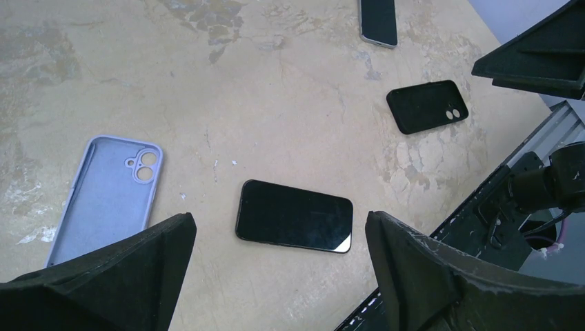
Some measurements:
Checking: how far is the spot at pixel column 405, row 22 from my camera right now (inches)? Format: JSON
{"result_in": 21.2}
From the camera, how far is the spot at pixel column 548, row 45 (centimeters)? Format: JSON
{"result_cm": 22.6}
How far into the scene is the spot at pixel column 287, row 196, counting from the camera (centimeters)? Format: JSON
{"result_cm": 36.2}
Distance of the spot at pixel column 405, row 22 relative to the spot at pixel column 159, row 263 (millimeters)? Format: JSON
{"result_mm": 581}
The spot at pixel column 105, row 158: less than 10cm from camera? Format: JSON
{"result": false}
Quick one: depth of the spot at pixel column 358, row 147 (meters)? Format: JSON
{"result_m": 0.425}
